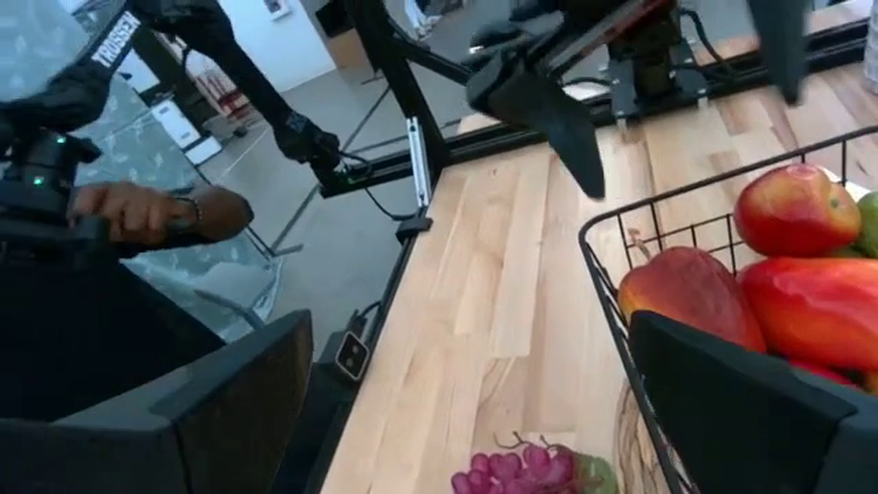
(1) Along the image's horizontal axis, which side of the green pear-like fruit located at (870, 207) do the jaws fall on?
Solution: left
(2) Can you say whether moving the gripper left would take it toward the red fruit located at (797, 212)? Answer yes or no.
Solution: no
